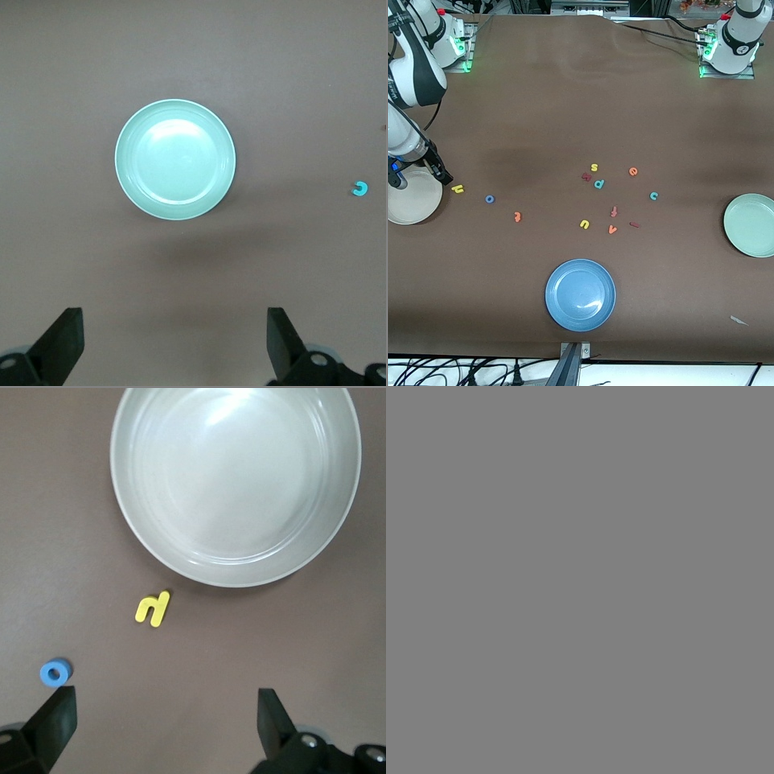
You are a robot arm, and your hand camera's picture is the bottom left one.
**Q: lateral offset of the beige plate seen at <236, 477> from the end effector's fingertips.**
Right by 0.051 metres.

**Find the gripper-frame vertical offset from the pointing axis to the beige plate seen at <236, 477>.**
Up by 0.136 metres.

**Does the TCP fall short of the beige plate seen at <236, 477> after 0.2 metres along its heading? Return a boolean.**
False

